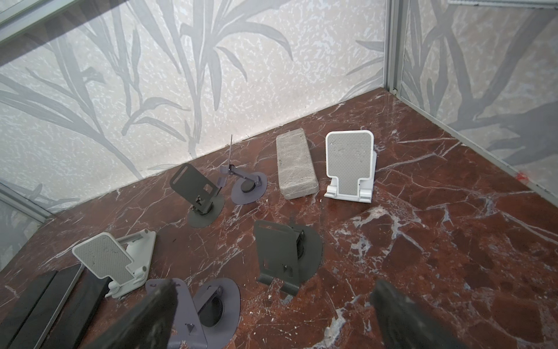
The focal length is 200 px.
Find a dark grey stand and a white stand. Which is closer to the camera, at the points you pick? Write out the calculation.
Dark grey stand: at (289, 246), depth ≈ 23.1 cm
White stand: at (101, 253), depth ≈ 31.7 cm
Compare the depths: 23.1 < 31.7
Answer: dark grey stand
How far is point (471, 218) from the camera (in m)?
0.245
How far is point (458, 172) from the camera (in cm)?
29.0
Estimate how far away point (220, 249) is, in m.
0.338
